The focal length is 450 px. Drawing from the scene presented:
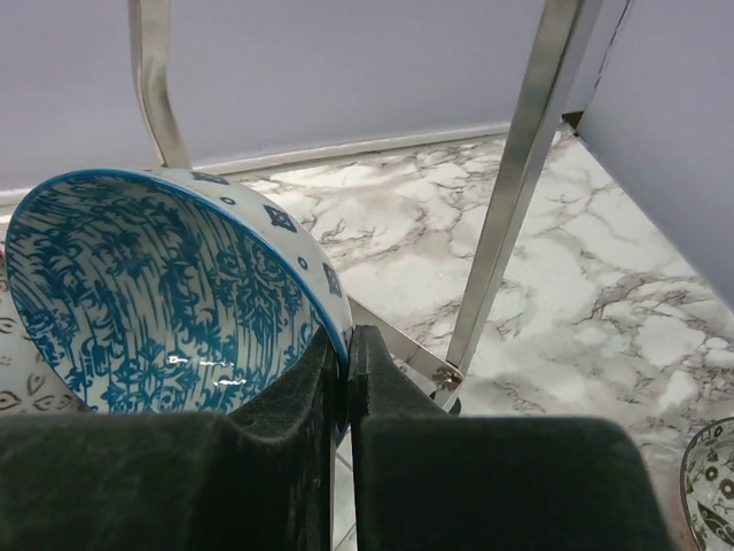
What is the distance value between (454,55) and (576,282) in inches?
10.29

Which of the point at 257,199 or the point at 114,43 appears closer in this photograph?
the point at 257,199

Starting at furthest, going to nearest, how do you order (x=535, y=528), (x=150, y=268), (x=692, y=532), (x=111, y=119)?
(x=111, y=119) > (x=692, y=532) > (x=150, y=268) > (x=535, y=528)

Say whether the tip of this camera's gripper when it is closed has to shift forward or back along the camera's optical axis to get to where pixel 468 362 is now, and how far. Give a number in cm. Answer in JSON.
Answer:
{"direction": "forward", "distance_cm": 10.7}

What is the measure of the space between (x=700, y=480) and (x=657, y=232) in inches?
9.31

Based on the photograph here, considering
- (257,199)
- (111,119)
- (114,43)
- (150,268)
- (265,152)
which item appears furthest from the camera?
(265,152)

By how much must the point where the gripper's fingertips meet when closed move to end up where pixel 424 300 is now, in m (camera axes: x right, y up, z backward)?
(0.052, 0.000, -0.221)

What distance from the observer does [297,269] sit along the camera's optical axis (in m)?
0.117

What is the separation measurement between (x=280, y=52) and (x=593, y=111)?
1.238 feet

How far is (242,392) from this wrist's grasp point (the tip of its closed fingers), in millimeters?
55

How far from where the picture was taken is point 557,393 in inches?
12.63

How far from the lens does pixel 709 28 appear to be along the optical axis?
1.265 ft

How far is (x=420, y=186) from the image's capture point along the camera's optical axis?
45.6 cm

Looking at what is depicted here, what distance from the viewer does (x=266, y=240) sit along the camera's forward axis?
0.375 ft

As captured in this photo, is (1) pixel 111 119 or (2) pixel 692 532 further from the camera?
(1) pixel 111 119

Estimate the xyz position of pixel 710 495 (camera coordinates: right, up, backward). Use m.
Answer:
(0.205, -0.130, -0.268)

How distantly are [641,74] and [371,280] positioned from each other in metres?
0.363

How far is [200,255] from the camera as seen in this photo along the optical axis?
0.524ft

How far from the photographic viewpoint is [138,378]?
170 mm

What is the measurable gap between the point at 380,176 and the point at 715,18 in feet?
1.038

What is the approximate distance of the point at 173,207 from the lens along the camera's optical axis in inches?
5.69

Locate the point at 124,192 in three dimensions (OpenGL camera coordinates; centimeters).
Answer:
(-7.4, 2.6, -13.5)

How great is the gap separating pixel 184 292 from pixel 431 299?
236 mm

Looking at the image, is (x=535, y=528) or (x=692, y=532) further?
(x=692, y=532)

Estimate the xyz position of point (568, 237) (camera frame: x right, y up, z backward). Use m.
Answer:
(0.184, 0.037, -0.416)

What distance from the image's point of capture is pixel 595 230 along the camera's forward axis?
42.2 cm

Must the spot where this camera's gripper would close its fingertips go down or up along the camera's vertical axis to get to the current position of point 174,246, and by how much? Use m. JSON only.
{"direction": "up", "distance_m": 0.029}
